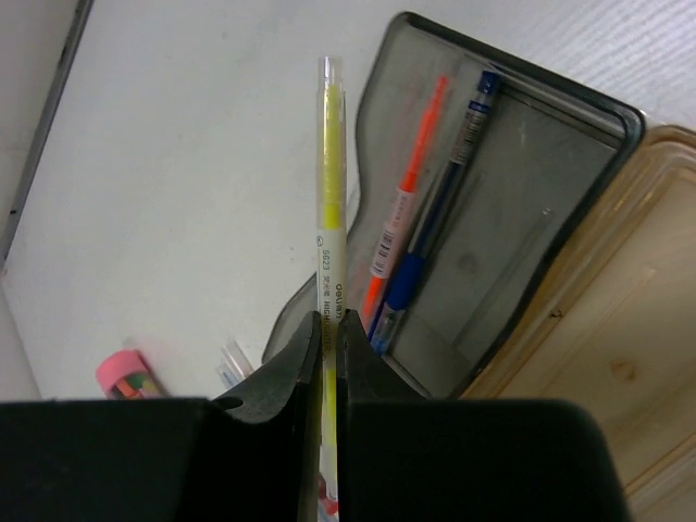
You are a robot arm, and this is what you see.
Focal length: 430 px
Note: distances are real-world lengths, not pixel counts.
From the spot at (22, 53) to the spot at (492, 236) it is 19.5 inches.
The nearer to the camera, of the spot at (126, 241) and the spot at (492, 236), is the spot at (492, 236).
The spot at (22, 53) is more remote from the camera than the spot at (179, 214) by 3.2 inches.
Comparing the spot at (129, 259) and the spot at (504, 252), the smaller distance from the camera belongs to the spot at (504, 252).
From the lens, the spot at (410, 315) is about 8.7 inches away.
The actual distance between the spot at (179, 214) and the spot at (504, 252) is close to 10.2 inches.
